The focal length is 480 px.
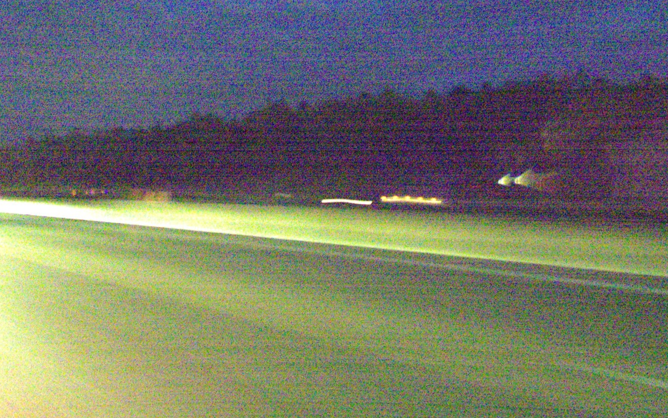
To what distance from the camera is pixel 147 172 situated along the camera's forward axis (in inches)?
2274

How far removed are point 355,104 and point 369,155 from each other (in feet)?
20.6

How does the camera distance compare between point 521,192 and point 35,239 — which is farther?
point 521,192

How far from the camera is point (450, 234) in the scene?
9769mm

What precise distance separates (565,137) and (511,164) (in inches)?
153

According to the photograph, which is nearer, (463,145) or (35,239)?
(35,239)

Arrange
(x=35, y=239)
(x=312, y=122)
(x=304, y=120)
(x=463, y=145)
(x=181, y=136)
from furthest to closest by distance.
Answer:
1. (x=181, y=136)
2. (x=304, y=120)
3. (x=312, y=122)
4. (x=463, y=145)
5. (x=35, y=239)

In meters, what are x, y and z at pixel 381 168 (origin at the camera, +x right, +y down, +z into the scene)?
(3.86, -3.36, 40.66)

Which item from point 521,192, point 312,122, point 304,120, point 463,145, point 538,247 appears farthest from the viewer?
point 304,120

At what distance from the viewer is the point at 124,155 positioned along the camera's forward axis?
6342cm

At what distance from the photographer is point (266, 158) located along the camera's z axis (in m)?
48.3

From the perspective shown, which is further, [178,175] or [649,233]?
[178,175]

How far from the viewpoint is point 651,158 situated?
29408 mm

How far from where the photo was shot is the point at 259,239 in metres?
12.2

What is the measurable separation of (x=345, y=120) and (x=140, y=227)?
30.4 m

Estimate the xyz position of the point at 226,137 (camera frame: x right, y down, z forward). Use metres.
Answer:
(-12.49, -8.02, 54.49)

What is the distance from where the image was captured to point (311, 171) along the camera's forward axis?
45.5m

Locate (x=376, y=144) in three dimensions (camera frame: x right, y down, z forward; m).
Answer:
(3.61, -5.46, 42.02)

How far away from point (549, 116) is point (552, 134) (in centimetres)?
131

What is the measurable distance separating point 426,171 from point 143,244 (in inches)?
1141

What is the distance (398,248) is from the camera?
33.6ft

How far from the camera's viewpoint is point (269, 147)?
49.3m

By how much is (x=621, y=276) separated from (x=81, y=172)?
7479 centimetres
